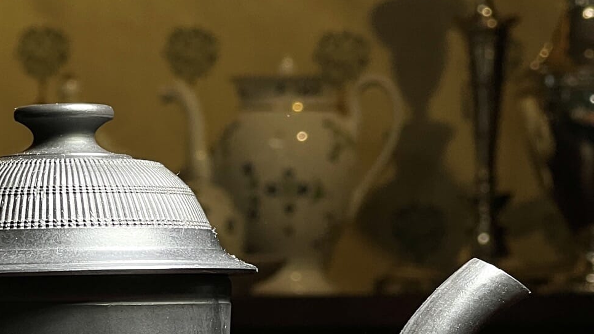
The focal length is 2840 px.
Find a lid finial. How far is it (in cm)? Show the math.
Location: (64, 128)
Opposite edges: (15, 120), (109, 120)
Span in pixels = 109 - 15 = 94 px
Actual span ≈ 2.7 cm
Depth = focal length * actual span / span in pixels = 2840 * 2.7 / 94 = 81.6 cm
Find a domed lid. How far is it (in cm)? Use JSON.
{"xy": [65, 209], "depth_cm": 79.5}
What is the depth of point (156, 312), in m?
0.798
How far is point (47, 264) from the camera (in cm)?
78.4
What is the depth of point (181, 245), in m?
0.799
